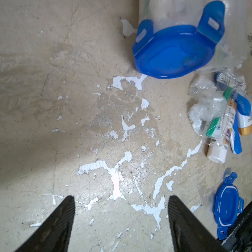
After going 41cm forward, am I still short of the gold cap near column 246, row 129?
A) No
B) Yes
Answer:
A
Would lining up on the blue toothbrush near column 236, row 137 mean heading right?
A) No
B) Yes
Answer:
B
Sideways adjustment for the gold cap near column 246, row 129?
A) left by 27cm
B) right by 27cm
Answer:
B
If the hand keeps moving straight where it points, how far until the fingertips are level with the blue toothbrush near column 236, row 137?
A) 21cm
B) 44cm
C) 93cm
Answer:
A
